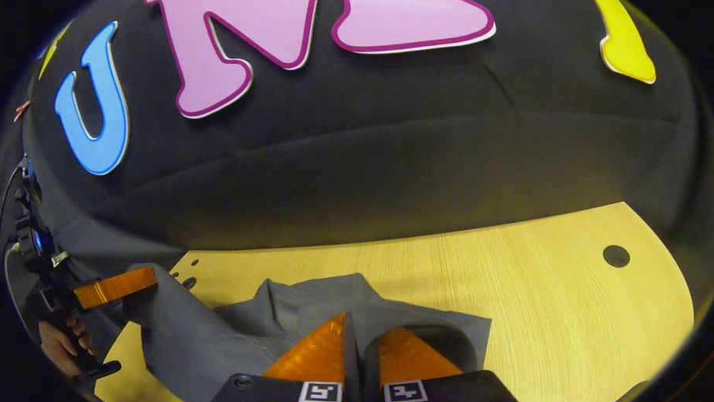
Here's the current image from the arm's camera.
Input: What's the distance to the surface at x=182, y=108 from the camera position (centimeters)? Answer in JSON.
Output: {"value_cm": 23.3}
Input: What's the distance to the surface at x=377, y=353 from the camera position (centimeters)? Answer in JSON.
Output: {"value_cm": 9.3}
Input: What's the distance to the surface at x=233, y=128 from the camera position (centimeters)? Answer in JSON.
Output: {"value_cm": 26.1}
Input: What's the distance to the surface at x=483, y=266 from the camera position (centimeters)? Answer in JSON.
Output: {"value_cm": 31.8}
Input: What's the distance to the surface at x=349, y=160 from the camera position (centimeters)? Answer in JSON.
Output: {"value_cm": 29.1}
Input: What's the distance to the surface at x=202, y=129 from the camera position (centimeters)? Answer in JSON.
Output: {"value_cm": 26.1}
